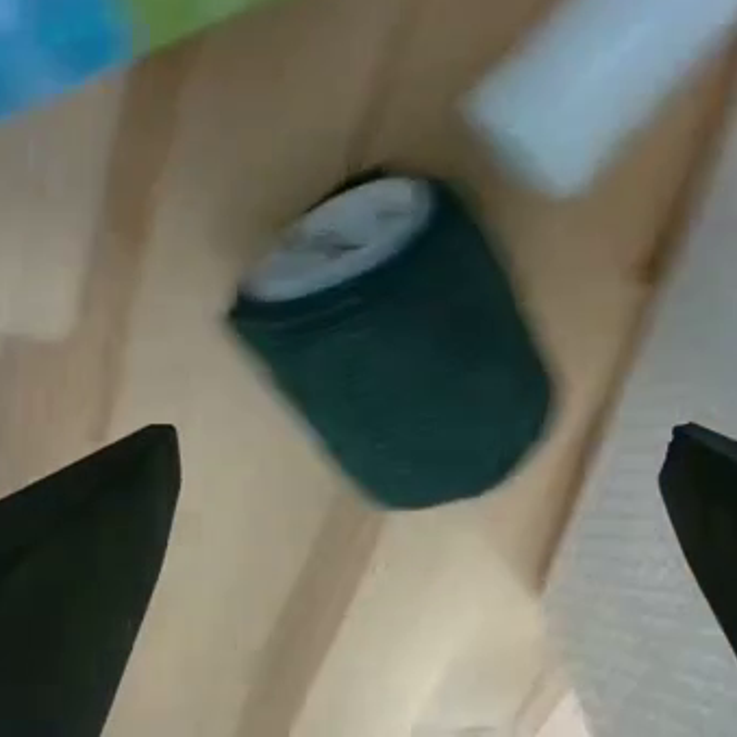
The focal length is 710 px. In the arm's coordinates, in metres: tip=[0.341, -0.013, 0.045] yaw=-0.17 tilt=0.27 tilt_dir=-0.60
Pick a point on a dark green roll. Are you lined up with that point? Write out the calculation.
Dark green roll: at (396, 368)
Going straight down, the gripper lands at: (406, 403)
Error right in the picture ~ -0.001 m
Error up in the picture ~ 0.008 m
Picture right, in the arm's axes = (cos(yaw), sin(yaw)) = (cos(-0.17), sin(-0.17)) = (0.986, -0.169)
Picture up, in the arm's axes = (-sin(yaw), cos(yaw)) = (0.169, 0.986)
Move = error right * picture right + error up * picture up = -0.001 * (0.986, -0.169) + 0.008 * (0.169, 0.986) = (0.000, 0.008) m
New position = tip + move = (0.341, -0.013) + (0.000, 0.008) = (0.341, -0.005) m
Distance to move = sqrt(0.000**2 + 0.008**2) = 0.008 m
Lined up (within 0.02 m)? 0.008 < 0.02, so yes
